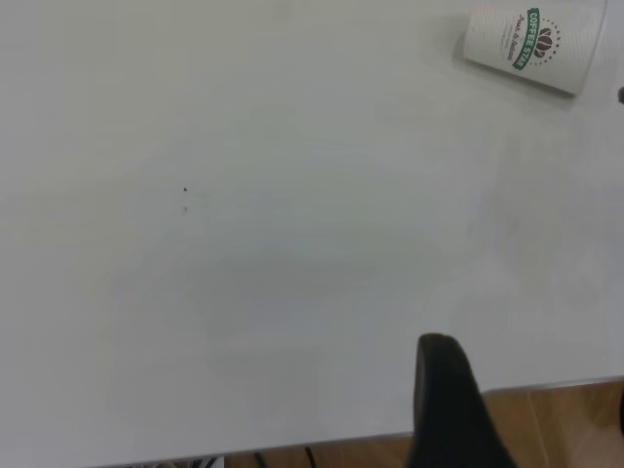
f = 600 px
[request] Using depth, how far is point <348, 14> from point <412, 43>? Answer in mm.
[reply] 77 millimetres.
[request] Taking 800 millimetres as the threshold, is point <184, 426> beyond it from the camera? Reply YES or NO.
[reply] NO.
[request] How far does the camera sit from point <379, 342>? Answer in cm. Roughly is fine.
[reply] 49 centimetres.
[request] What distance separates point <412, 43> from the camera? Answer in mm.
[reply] 621 millimetres.
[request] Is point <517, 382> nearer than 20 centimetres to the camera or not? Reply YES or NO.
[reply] NO.
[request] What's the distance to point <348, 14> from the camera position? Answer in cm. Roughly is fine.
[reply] 64 centimetres.
